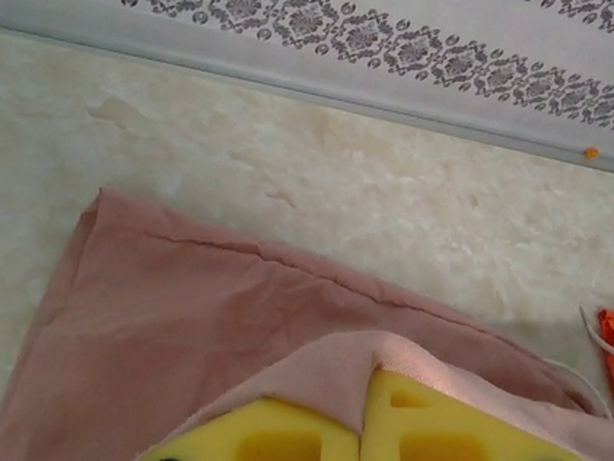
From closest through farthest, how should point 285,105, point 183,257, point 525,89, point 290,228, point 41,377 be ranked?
point 41,377 → point 183,257 → point 290,228 → point 285,105 → point 525,89

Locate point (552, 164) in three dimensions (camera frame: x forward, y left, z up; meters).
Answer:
(0.701, -0.311, 0.084)

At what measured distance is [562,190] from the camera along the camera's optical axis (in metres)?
0.69

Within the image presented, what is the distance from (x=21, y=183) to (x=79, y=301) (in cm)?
9.7

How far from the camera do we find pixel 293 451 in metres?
0.07

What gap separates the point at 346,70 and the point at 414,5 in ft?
0.34

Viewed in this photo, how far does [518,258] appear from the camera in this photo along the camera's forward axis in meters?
0.60

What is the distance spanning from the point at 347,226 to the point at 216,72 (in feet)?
0.65

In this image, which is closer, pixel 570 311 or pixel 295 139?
pixel 295 139

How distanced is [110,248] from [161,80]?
167 mm

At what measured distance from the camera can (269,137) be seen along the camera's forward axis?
21.01 inches

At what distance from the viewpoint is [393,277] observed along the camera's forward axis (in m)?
0.53

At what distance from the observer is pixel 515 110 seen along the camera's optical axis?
2.211 feet

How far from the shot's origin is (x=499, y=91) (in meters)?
0.64

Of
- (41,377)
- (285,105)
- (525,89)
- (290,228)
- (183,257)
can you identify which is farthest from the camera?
(525,89)

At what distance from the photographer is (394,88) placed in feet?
2.02

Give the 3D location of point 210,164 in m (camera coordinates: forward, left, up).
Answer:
(0.496, 0.081, 0.057)

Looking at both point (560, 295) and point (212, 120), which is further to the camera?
point (560, 295)

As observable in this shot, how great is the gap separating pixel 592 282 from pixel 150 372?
1.626 ft

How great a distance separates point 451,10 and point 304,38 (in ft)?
0.47

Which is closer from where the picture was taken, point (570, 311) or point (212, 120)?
point (212, 120)

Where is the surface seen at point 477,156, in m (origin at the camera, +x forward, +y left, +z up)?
(0.648, -0.198, 0.085)

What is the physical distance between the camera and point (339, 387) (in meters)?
0.08
